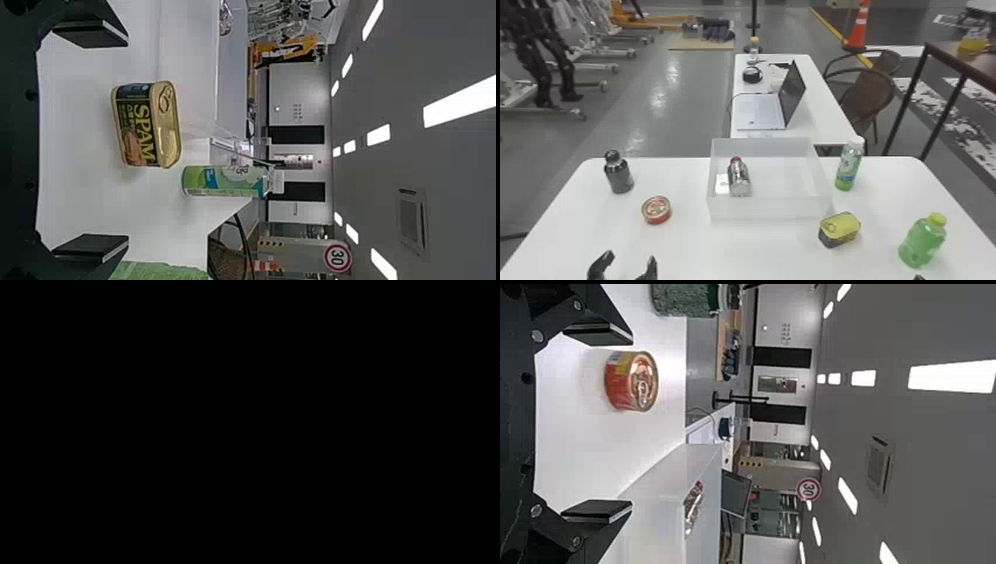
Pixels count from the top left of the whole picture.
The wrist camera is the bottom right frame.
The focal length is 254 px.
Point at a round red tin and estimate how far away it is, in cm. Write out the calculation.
Position in the image: (629, 382)
Edges: (631, 352), (631, 410)
Size in pixels = 410 - 352 = 58 px
Physical size ~ 6.8 cm
Depth = focal length * physical size / size in pixels = 254 * 6.8 / 58 = 29.8 cm
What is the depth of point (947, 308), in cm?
266.9
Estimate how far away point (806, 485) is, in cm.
474.7
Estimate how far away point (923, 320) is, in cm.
307.6
